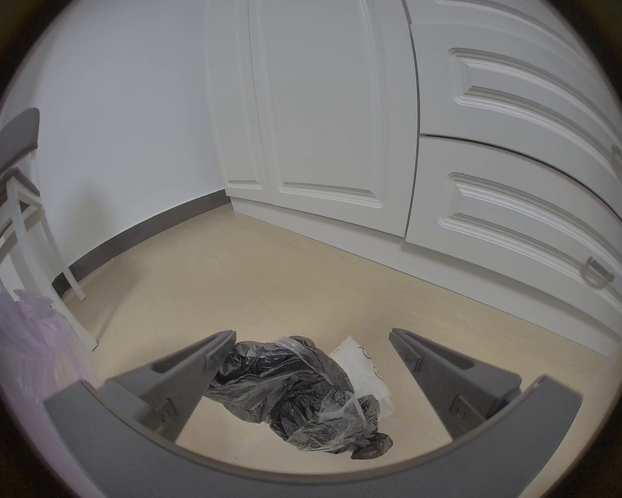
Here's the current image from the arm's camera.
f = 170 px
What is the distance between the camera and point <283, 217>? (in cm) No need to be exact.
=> About 52 cm from the camera.
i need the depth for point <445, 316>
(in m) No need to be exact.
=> About 0.22 m from the camera.
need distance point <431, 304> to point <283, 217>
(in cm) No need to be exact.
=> About 45 cm.
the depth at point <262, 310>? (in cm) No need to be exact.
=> 28 cm from the camera.
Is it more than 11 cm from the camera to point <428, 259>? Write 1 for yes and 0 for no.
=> 1
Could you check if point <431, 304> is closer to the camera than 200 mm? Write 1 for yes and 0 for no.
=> 0
